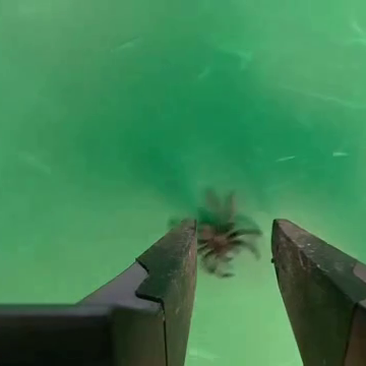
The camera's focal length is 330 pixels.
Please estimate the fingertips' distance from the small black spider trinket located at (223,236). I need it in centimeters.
About 1.8 centimeters.
